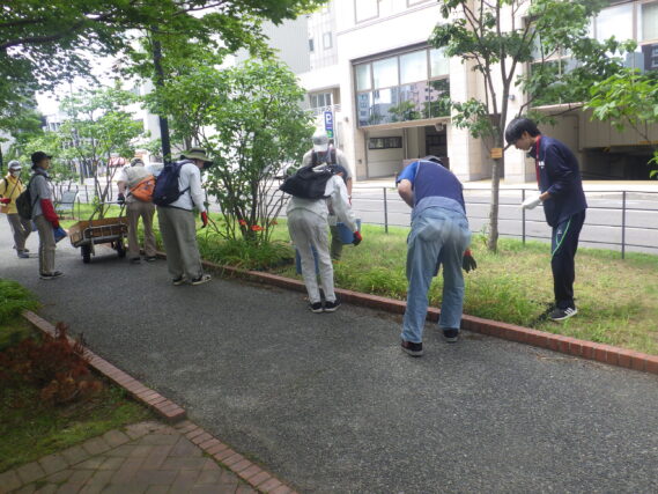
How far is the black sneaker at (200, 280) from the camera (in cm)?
643.1
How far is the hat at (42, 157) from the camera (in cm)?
704.8
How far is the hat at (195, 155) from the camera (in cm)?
645.0
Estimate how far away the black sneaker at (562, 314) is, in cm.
414.3
